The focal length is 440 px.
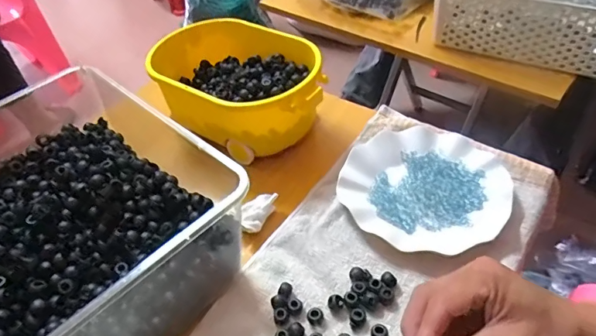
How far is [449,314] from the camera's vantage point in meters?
0.306

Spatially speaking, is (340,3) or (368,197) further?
(340,3)

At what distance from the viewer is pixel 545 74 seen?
26.54 inches

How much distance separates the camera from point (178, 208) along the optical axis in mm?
434

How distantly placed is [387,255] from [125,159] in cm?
30.8

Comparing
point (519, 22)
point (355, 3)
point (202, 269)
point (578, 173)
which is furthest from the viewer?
point (578, 173)

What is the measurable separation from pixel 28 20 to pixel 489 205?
1.587 meters

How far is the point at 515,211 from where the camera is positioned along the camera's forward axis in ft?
1.592

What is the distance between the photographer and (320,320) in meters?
0.413

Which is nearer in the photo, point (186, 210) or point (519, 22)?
point (186, 210)

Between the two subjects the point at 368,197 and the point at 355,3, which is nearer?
the point at 368,197

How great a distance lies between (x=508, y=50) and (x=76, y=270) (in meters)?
0.671

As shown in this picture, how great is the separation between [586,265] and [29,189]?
0.932 m

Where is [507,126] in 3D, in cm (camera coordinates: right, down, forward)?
(56.4, -11.2, 117.8)

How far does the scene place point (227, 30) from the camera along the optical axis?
0.636 m

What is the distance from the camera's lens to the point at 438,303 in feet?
1.029

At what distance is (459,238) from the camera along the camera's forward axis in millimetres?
456

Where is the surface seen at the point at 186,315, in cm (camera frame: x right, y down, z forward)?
(-10.1, 13.3, 39.5)

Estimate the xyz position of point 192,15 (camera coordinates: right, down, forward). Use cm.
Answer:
(-41.3, -59.4, 170.7)

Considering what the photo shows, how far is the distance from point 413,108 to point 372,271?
0.880m

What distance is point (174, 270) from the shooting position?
394mm

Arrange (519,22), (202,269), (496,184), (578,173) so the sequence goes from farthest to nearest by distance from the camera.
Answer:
(578,173), (519,22), (496,184), (202,269)

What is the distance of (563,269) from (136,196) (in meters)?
0.858
